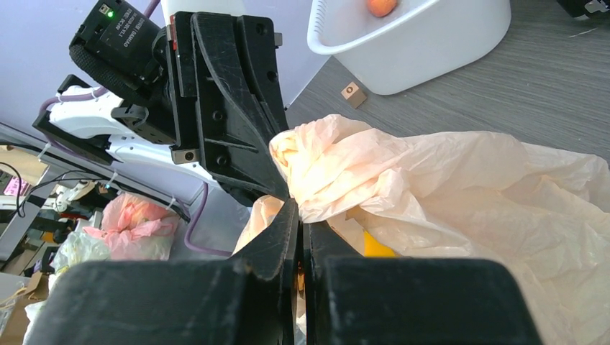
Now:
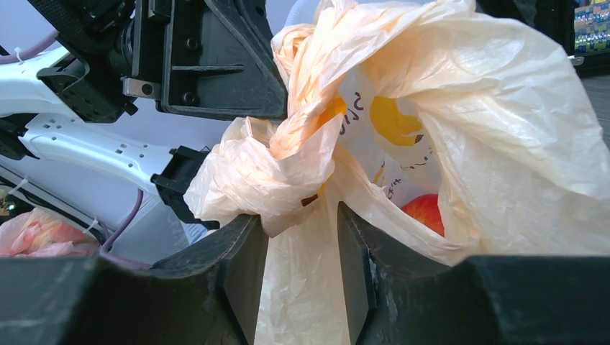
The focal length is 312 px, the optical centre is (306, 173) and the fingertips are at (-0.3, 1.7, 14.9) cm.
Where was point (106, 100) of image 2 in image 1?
[166, 134]
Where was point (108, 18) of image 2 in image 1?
[153, 75]
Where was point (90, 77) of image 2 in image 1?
[150, 118]
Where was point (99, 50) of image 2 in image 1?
[150, 102]
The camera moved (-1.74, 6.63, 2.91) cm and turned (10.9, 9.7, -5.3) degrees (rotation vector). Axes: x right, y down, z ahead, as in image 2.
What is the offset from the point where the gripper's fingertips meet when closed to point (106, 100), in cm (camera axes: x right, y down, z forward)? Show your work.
In image 1: (166, 134)
Lens distortion: small
With the camera's turn undone = (166, 134) rotated by (-10.9, -9.7, 5.3) degrees = (100, 176)
Parallax in y = 176 - 100 = 76 px
Pixels from centre = 176 - 173 = 3 px
Depth = (focal length × move down - pixels from centre × move ahead) / parallax = (312 × 6.63 - 3 × 2.91) / 76 = (2068.56 - 8.73) / 76 = 2059.83 / 76 = 27.1 cm
Right of the camera ≈ -17.6 cm
Down from the camera ≈ -6.4 cm
Offset = (right, down, depth) - fingertips = (-17.6, -6.4, 27.1) - (-0.3, 1.7, 14.9) = (-17.3, -8.1, 12.2) cm
If I closed now, would that point be between the fingertips? no
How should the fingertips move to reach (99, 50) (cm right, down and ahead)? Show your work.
In image 1: (150, 102)
Lens distortion: small
With the camera's turn undone = (150, 102) rotated by (-10.9, -9.7, 5.3) degrees = (89, 141)
Parallax in y = 141 - 50 = 91 px
Pixels from centre = 141 - 173 = -32 px
Depth = (focal length × move down - pixels from centre × move ahead) / parallax = (312 × 6.63 - (-32) × 2.91) / 91 = (2068.56 - (-93.12)) / 91 = 2161.68 / 91 = 23.8 cm
Right of the camera ≈ -16.1 cm
Down from the camera ≈ -9.5 cm
Offset = (right, down, depth) - fingertips = (-16.1, -9.5, 23.8) - (-0.3, 1.7, 14.9) = (-15.8, -11.2, 8.9) cm
If I closed now, would that point be between the fingertips? no
